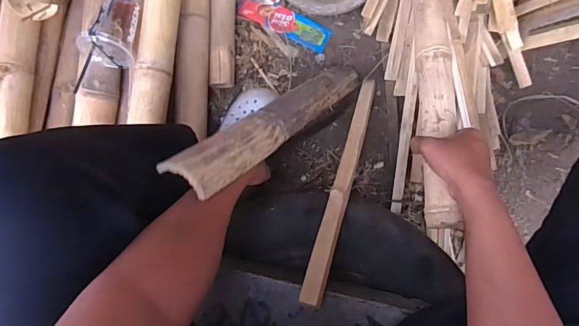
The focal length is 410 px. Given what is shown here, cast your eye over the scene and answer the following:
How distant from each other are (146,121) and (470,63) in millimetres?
592

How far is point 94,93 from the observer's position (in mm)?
735

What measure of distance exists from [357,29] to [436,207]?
46.7 centimetres

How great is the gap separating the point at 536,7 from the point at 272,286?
0.641 metres

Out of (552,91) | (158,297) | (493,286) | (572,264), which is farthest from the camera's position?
(552,91)

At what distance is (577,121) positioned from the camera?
769mm

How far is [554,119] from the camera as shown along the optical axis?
0.776m

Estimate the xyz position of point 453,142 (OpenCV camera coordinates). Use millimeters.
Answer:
(203, -25, 510)

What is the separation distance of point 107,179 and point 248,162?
6.62 inches

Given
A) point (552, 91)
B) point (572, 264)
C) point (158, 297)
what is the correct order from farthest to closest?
point (552, 91), point (572, 264), point (158, 297)

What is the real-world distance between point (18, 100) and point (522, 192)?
0.928 metres

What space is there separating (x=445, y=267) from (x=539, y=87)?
442mm

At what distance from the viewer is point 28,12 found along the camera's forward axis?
697 millimetres

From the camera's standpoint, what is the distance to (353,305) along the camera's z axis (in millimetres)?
535

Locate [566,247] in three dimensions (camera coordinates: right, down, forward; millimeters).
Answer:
(334, 102, 496)

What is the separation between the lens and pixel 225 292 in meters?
0.550

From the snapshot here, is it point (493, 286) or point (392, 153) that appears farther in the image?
point (392, 153)

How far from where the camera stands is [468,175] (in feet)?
1.539

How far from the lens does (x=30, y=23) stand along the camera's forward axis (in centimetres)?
71.0

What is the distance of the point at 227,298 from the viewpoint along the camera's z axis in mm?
548

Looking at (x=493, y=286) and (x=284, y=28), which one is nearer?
(x=493, y=286)

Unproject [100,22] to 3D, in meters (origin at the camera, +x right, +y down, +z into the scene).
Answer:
(-0.309, -0.230, 0.673)

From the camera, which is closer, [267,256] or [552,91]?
[267,256]
